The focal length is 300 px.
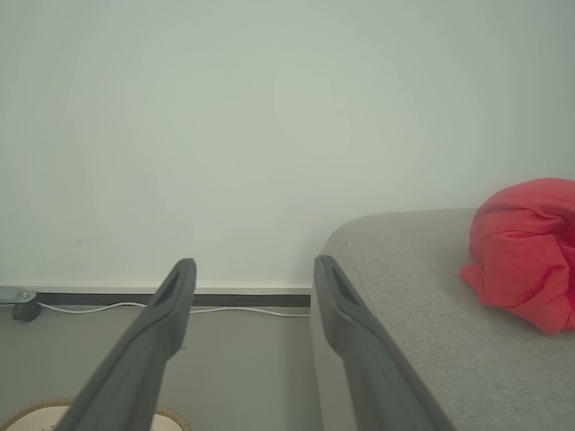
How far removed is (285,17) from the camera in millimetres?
504

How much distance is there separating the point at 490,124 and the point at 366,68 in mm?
256

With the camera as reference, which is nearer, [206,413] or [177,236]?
[206,413]

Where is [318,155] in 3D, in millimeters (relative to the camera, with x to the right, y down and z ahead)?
(58, -118, 612)

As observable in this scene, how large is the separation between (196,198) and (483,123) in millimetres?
575

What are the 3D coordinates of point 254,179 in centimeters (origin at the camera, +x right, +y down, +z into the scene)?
(-7.1, -7.5, 62.8)

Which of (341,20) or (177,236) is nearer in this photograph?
(341,20)

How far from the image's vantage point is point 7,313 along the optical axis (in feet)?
2.358

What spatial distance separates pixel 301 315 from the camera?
0.764 meters

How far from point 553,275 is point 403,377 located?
0.246 metres

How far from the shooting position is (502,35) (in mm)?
530

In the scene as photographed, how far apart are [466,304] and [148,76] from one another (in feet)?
1.936

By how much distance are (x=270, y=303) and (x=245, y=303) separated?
6.6 cm

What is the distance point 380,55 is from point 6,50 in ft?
2.187

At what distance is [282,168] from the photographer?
0.621m

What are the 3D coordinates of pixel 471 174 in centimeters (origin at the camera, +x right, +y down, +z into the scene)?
(36.5, -8.0, 64.5)

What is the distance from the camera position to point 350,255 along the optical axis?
42.9cm

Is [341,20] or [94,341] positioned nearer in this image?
[341,20]

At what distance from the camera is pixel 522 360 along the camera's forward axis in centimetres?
23.8

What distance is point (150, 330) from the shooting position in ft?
0.233

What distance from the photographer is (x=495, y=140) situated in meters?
0.612
